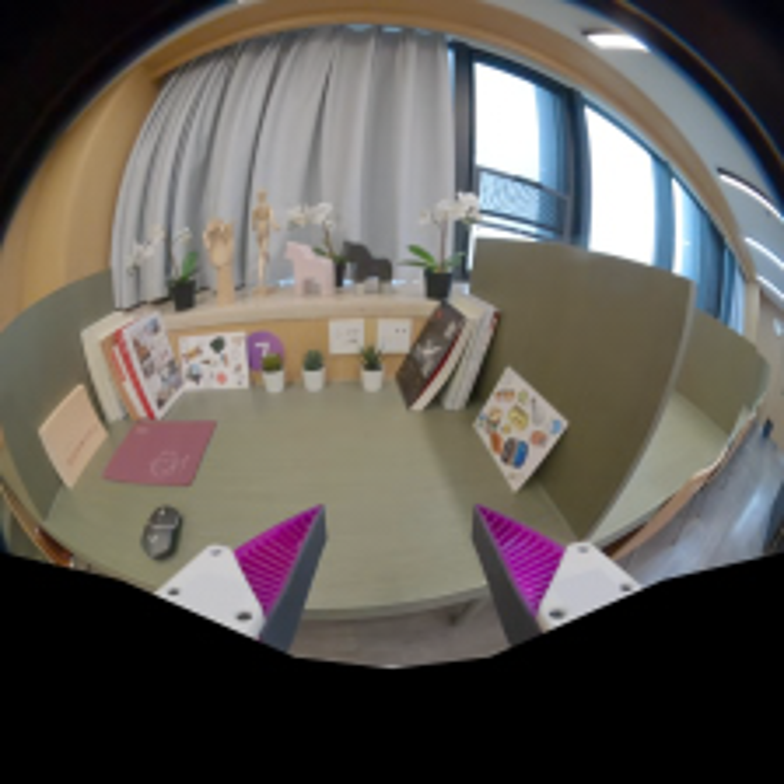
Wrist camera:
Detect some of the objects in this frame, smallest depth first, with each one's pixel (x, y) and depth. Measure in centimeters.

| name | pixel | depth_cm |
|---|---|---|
| black computer mouse | [159, 537] | 30.1 |
| pink notebook | [162, 453] | 49.6 |
| white book | [152, 358] | 59.2 |
| white book | [481, 316] | 60.6 |
| white orchid plant | [463, 208] | 60.9 |
| wooden mannequin figure | [218, 239] | 64.5 |
| small potted plant | [183, 274] | 67.5 |
| black book | [428, 362] | 70.0 |
| small potted plant | [271, 365] | 73.0 |
| small potted plant | [313, 362] | 74.8 |
| wooden mannequin figure | [264, 225] | 74.8 |
| pink horse figurine | [306, 264] | 75.1 |
| white orchid plant | [323, 218] | 76.1 |
| black horse figurine | [365, 264] | 76.4 |
| small potted plant | [372, 369] | 77.3 |

